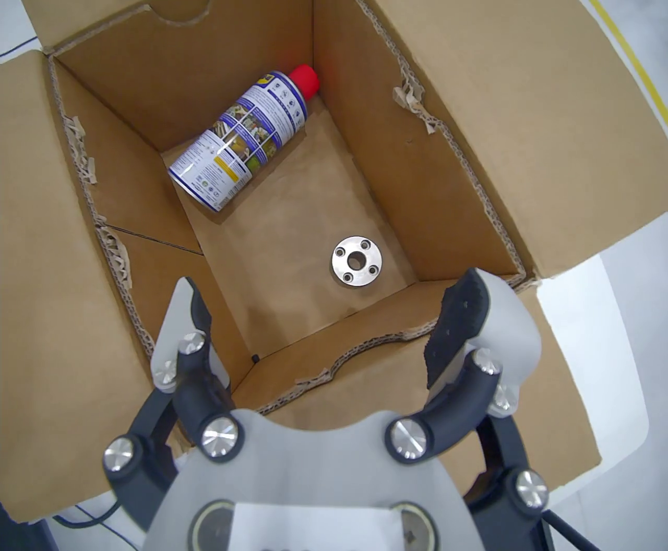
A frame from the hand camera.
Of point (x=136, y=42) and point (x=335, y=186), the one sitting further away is point (x=335, y=186).
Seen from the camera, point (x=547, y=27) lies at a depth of 135 millimeters.
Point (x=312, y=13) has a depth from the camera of 222 millimeters.
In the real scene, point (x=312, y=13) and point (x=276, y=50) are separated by 50 millimeters, point to point.
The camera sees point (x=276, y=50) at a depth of 247 millimeters.
